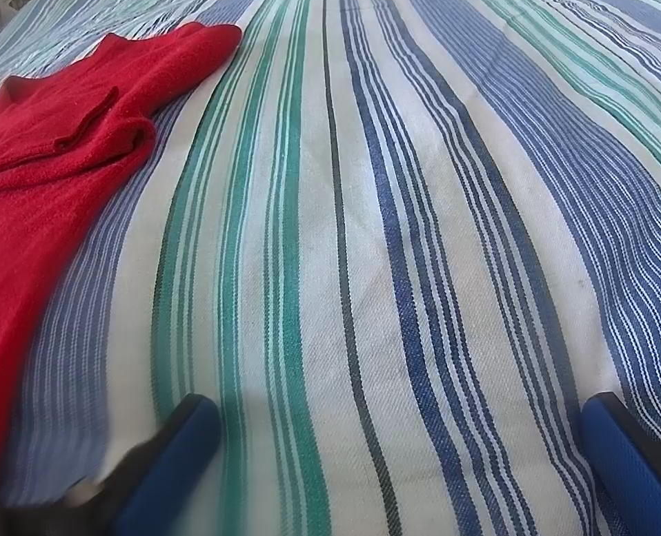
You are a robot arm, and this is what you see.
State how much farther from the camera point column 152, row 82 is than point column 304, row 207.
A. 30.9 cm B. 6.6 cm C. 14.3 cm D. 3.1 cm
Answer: B
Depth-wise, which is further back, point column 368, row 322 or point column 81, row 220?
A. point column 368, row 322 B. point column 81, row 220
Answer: B
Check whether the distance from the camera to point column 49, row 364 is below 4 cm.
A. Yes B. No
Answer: B
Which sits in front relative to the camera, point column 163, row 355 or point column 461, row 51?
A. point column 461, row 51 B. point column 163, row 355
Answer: B
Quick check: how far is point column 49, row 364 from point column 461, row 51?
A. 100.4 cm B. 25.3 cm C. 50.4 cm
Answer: B
